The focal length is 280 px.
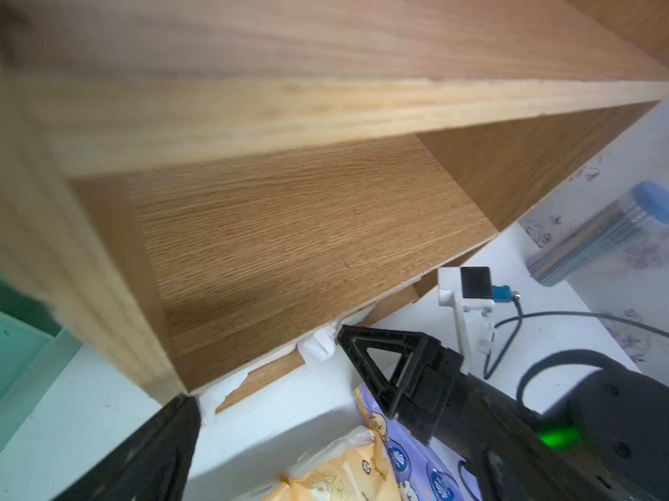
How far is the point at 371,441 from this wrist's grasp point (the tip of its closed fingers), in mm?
224

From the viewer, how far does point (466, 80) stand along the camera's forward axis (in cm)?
6.4

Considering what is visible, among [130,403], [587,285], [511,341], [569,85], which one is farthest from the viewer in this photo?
[587,285]

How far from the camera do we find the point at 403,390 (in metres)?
0.23

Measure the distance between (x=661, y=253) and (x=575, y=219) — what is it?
142 millimetres

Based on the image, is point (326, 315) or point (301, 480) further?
point (301, 480)

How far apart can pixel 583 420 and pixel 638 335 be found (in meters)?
0.62

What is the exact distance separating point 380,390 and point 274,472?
13.9cm

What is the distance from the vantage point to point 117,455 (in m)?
0.07

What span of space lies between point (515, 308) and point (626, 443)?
0.38 meters

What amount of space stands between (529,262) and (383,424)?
1.514 feet

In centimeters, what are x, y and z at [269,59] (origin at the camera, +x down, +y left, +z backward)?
(-2.9, 1.1, -4.6)

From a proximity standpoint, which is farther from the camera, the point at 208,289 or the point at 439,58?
the point at 208,289

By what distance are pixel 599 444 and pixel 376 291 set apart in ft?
0.47

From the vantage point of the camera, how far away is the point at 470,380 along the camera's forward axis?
21.6 centimetres

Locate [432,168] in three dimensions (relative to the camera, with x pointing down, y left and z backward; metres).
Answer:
(-0.088, -0.112, -0.322)

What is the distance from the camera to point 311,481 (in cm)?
24.0

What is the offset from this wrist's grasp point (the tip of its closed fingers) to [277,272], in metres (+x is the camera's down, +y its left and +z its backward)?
(-0.035, 0.039, -0.099)

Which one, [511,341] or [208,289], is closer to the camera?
[208,289]

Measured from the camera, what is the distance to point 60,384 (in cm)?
26.0

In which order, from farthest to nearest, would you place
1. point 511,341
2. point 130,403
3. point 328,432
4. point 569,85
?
point 511,341 → point 328,432 → point 130,403 → point 569,85

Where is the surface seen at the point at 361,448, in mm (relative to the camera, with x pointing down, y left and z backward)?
(177, -25, -270)

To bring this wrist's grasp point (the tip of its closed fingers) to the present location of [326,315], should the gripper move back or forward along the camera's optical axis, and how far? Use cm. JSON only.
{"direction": "forward", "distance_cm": 9.3}

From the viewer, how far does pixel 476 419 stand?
90mm

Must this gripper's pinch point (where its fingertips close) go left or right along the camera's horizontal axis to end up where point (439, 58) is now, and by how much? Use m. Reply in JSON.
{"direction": "right", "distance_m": 0.024}

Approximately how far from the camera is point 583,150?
0.22 meters

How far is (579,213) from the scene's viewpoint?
0.61 m
